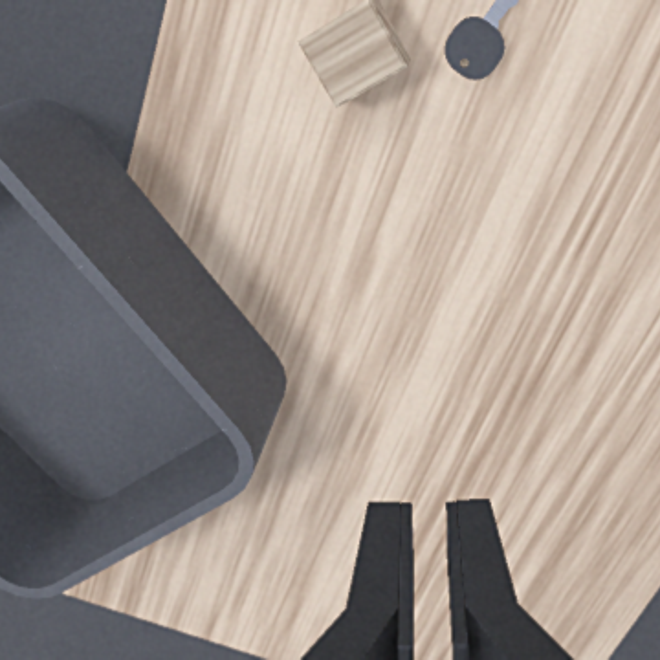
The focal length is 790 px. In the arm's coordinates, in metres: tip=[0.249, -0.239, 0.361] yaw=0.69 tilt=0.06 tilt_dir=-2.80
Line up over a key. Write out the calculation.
Key: pixel (477, 43)
Where the gripper would land: (451, 156)
Offset right in the image ~ 0.012 m
Offset up in the image ~ 0.051 m
Image right, in the arm's axes = (cos(yaw), sin(yaw)) = (cos(0.69), sin(0.69)) = (0.771, 0.637)
Image up, in the arm's axes = (-sin(yaw), cos(yaw)) = (-0.637, 0.771)
Move = offset right * image right + offset up * image up = 0.012 * (0.771, 0.637) + 0.051 * (-0.637, 0.771) = (-0.023, 0.047) m
New position = tip + move = (0.249, -0.239) + (-0.023, 0.047) = (0.226, -0.192) m
Length of the move = sqrt((-0.023)**2 + 0.047**2) = 0.052 m
Lined up to begin with (within 0.02 m)? 0.052 >= 0.02, so no
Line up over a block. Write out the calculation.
Block: pixel (354, 52)
Where the gripper would land: (451, 156)
Offset right in the image ~ -0.039 m
Offset up in the image ~ 0.050 m
Image right, in the arm's axes = (cos(yaw), sin(yaw)) = (cos(0.69), sin(0.69)) = (0.771, 0.637)
Image up, in the arm's axes = (-sin(yaw), cos(yaw)) = (-0.637, 0.771)
Move = offset right * image right + offset up * image up = -0.039 * (0.771, 0.637) + 0.050 * (-0.637, 0.771) = (-0.062, 0.014) m
New position = tip + move = (0.249, -0.239) + (-0.062, 0.014) = (0.187, -0.225) m
Length of the move = sqrt((-0.062)**2 + 0.014**2) = 0.064 m
Lined up to begin with (within 0.02 m)? 0.064 >= 0.02, so no
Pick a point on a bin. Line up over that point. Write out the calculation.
Bin: pixel (33, 352)
Where the gripper would land: (451, 156)
Offset right in the image ~ -0.224 m
Offset up in the image ~ -0.100 m
Image right, in the arm's axes = (cos(yaw), sin(yaw)) = (cos(0.69), sin(0.69)) = (0.771, 0.637)
Image up, in the arm's axes = (-sin(yaw), cos(yaw)) = (-0.637, 0.771)
Move = offset right * image right + offset up * image up = -0.224 * (0.771, 0.637) + (-0.100) * (-0.637, 0.771) = (-0.109, -0.220) m
New position = tip + move = (0.249, -0.239) + (-0.109, -0.220) = (0.140, -0.459) m
Length of the move = sqrt((-0.109)**2 + (-0.220)**2) = 0.246 m
Lined up to begin with (within 0.02 m)? 0.246 >= 0.02, so no
